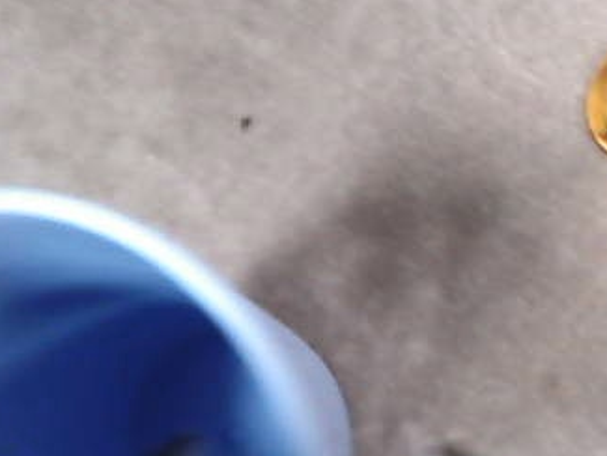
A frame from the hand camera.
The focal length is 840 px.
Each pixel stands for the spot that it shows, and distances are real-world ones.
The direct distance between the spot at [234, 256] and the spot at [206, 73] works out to 2 in.
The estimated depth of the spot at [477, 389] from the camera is 8 in.
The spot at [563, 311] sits 8 in from the camera.
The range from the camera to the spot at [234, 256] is 8 in.
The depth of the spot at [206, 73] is 9 in.
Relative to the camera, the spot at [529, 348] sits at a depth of 8 in.
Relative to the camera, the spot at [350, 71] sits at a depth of 8 in.
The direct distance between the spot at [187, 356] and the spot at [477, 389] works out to 3 in.
